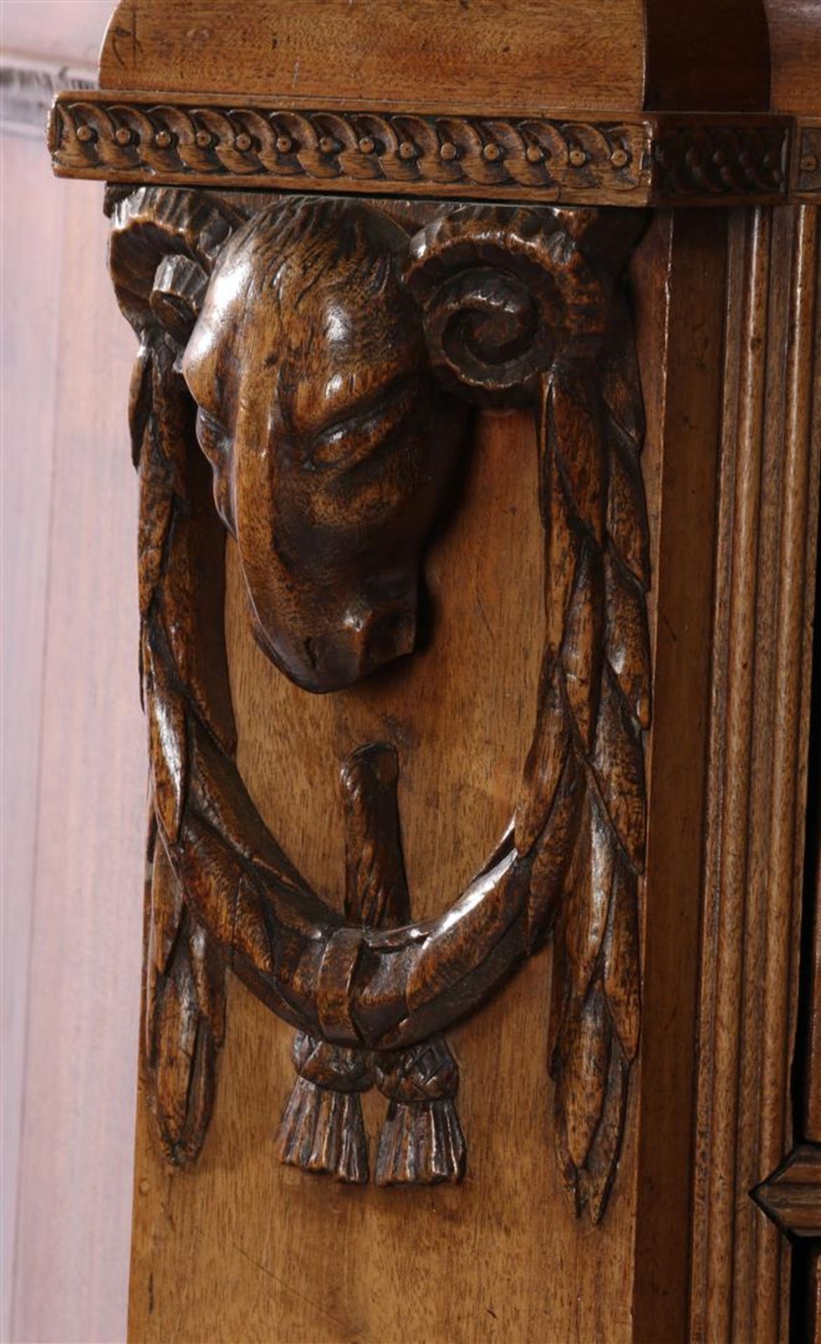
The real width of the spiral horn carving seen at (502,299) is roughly 4 centimetres.
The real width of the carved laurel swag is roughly 11 centimetres.
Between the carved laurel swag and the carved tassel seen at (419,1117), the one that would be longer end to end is the carved laurel swag.
